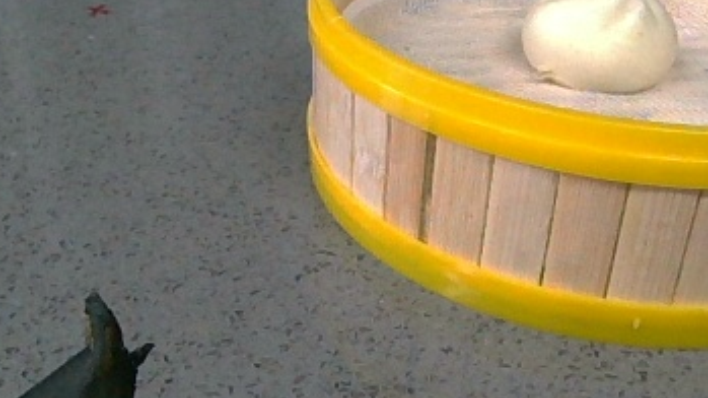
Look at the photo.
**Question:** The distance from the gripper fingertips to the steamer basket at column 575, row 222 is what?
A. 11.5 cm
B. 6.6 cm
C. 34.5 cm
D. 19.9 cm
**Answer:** A

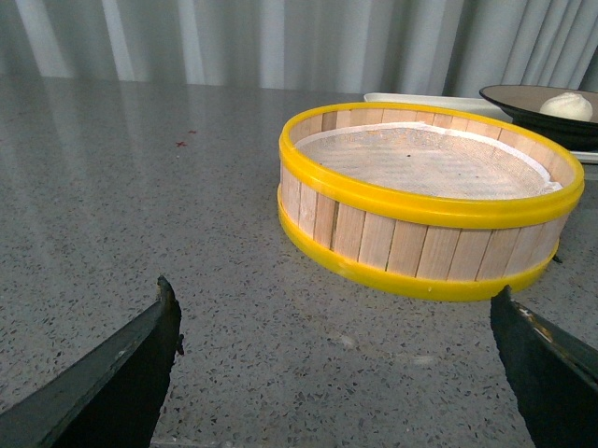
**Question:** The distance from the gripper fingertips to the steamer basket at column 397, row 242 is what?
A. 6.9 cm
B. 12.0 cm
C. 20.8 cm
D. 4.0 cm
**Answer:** B

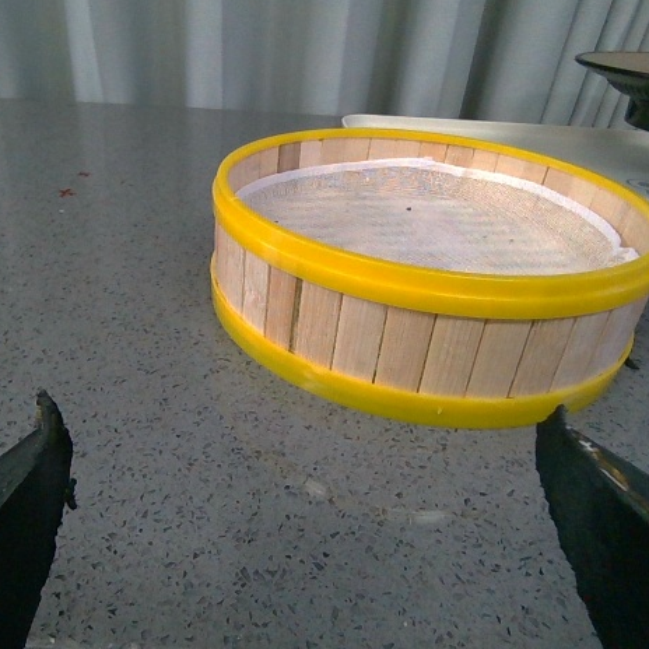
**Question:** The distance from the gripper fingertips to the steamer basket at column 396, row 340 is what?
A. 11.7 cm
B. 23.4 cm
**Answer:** A

